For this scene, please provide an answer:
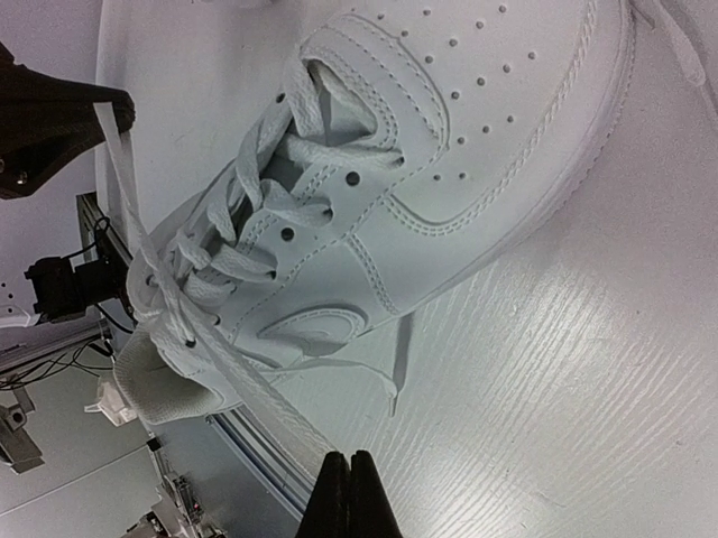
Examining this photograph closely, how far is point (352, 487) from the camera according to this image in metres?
0.075

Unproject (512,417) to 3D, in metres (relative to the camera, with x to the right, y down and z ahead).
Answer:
(0.077, 0.071, 0.165)

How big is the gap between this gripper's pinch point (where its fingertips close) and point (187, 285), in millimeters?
75

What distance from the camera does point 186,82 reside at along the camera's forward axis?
0.907 ft

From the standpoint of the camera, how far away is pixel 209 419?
0.411 m

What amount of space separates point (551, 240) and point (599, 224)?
20 millimetres

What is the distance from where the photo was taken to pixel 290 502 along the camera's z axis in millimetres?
336

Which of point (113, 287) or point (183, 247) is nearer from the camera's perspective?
point (183, 247)

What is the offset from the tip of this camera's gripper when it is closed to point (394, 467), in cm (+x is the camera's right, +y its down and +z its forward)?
(2.7, 8.1, 13.9)

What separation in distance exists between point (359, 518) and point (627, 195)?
0.129m

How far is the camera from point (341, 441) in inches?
10.45

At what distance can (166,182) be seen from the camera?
1.130ft

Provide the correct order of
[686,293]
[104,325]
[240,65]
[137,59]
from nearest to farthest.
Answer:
[686,293] → [240,65] → [137,59] → [104,325]

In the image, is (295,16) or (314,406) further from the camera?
(314,406)

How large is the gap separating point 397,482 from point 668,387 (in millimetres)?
185

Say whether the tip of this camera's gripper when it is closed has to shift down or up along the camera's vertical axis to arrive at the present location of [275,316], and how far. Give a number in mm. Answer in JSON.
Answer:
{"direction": "up", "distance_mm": 35}

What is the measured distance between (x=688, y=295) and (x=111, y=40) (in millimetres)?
622

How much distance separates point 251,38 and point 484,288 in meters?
0.203

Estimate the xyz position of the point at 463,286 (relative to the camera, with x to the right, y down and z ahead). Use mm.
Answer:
(50, 7, 166)

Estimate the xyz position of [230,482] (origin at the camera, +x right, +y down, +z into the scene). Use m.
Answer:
(-0.167, 0.296, 0.464)

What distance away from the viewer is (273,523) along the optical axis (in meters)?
0.410

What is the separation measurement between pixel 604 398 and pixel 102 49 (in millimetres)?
673

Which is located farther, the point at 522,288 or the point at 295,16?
the point at 295,16

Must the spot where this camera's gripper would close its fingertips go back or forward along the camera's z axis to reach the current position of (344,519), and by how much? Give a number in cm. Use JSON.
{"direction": "back", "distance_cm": 2.8}

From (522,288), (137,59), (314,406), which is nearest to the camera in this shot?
(522,288)

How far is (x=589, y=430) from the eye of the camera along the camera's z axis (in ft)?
0.456

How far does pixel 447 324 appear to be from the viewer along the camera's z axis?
0.582 ft
